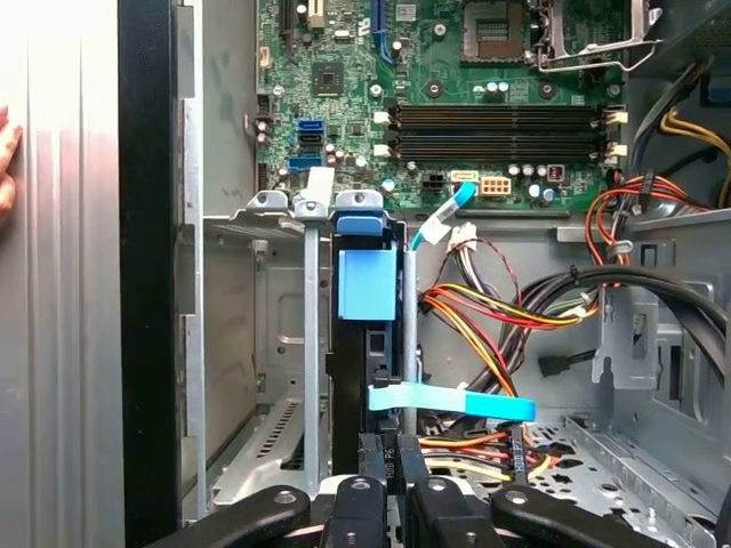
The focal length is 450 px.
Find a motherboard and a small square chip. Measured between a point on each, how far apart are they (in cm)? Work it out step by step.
Motherboard: pixel (419, 97), depth ~ 30.3 cm
Small square chip: pixel (328, 85), depth ~ 30.5 cm
Gap in the image plane ~ 6.2 cm
Depth gap = 30.5 - 30.3 = 0.2 cm
Total distance = sqrt(gap in the image plane**2 + depth gap**2) = sqrt(6.2**2 + 0.2**2) = 6.2 cm
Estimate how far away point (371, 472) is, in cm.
13.3
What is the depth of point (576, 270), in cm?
26.2
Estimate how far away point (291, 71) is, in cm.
30.6
